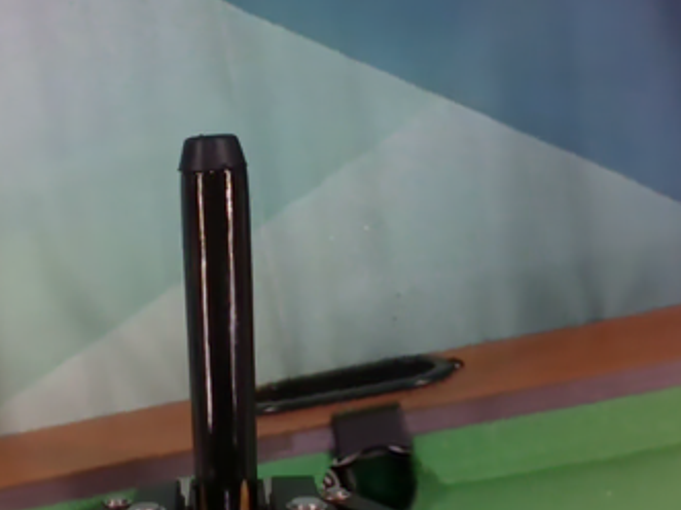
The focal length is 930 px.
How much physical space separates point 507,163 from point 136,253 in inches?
5.89

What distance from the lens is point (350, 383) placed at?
13.72 inches

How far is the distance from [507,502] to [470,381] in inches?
1.68

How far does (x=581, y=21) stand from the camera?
370 mm

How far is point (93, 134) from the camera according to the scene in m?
0.358

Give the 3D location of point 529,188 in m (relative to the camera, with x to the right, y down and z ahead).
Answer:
(0.073, -0.026, 0.374)

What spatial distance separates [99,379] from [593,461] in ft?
0.613

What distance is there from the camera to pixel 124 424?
349 mm

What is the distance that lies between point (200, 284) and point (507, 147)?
24.4cm

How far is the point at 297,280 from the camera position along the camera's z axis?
37.0cm

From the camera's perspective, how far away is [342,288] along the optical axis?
1.219 ft

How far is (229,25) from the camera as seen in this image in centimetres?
35.9

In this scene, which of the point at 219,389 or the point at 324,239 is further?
the point at 324,239

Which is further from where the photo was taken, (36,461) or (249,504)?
(36,461)

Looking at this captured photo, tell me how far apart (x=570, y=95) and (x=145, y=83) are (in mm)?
165

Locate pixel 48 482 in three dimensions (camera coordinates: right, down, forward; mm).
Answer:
(-96, 75, 299)

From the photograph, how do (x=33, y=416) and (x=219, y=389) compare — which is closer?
(x=219, y=389)

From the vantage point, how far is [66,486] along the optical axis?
0.984 feet

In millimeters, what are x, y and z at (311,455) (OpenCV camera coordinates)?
(-9, 66, 306)

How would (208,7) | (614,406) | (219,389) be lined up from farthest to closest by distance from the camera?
(208,7), (614,406), (219,389)

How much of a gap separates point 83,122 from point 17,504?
147mm

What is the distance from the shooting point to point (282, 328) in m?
0.371

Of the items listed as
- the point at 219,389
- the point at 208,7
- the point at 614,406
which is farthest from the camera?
the point at 208,7
